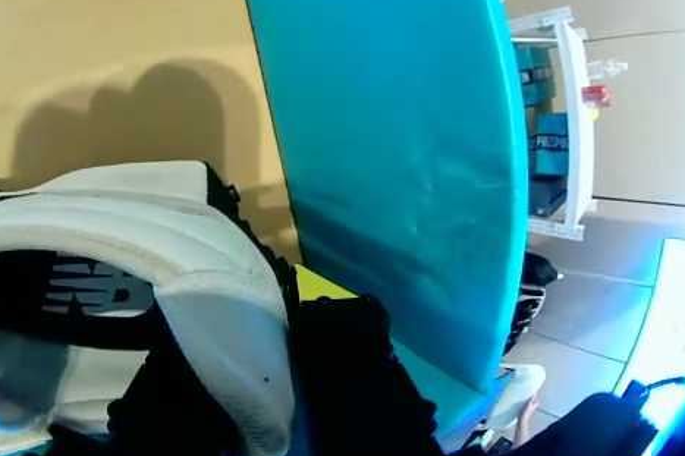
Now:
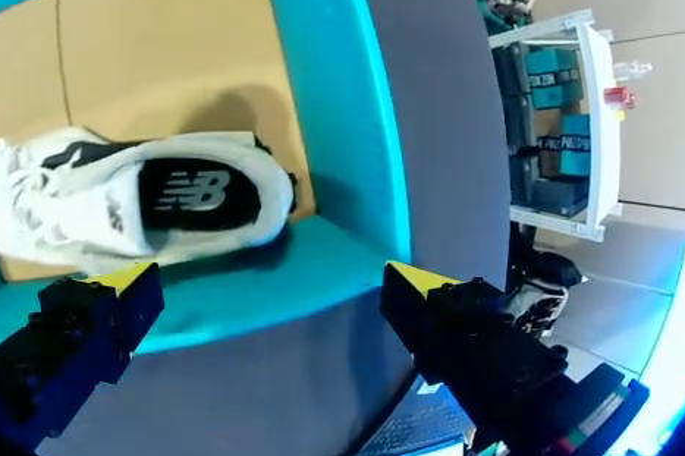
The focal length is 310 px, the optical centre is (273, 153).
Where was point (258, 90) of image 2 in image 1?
[211, 90]
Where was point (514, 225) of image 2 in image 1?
hidden
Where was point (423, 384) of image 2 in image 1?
hidden
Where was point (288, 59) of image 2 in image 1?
[260, 40]
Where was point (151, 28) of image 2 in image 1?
out of view
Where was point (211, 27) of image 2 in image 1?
out of view
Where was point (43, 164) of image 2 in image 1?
out of view
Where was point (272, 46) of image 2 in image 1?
[234, 20]
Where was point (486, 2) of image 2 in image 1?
out of view
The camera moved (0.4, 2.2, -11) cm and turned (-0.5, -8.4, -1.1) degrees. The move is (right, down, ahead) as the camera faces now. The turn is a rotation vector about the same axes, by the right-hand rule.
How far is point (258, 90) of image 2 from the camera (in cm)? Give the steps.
In image 1: (211, 90)
Lens distortion: small
Corrected for the turn = (211, 90) rotated by (0.5, 8.4, 1.1) degrees = (258, 88)
Shift in y = 88 - 90 = -2 px, too small to triangulate
Estimated depth ≈ 27.6 cm
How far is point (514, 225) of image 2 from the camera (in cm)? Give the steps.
In image 1: hidden, so can't triangulate
Estimated depth ≈ 110.4 cm
